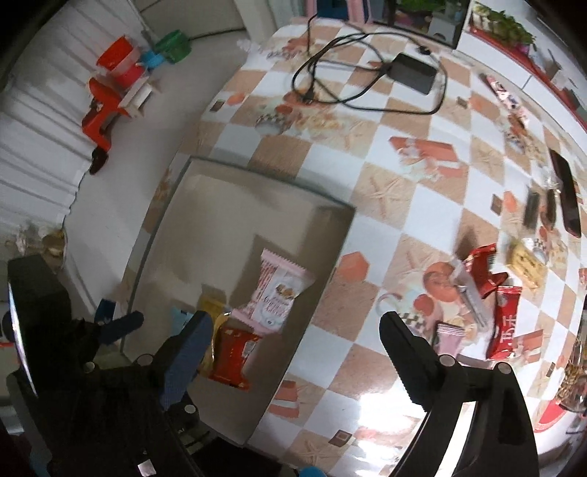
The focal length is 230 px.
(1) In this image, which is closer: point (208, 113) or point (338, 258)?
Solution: Point (338, 258)
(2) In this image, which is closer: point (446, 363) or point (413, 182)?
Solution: Point (446, 363)
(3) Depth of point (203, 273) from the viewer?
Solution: 24.6 cm
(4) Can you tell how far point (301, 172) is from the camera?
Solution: 24.6 cm
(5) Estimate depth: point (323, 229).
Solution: 23.1 cm
